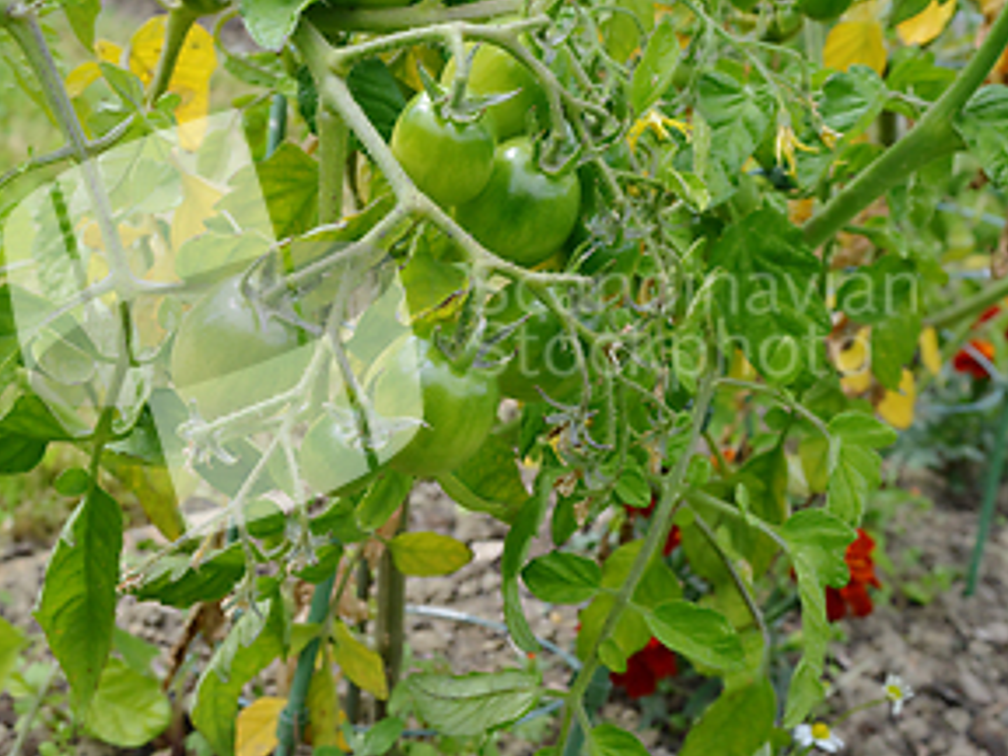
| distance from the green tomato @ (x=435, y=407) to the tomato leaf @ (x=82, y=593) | 14.2 centimetres |
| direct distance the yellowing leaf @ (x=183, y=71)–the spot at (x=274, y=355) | 26.8 centimetres |
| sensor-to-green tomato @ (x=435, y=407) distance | 46.3 centimetres |
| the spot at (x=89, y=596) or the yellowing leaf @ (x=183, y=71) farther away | The yellowing leaf @ (x=183, y=71) |
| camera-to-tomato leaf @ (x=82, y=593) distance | 50.9 centimetres |
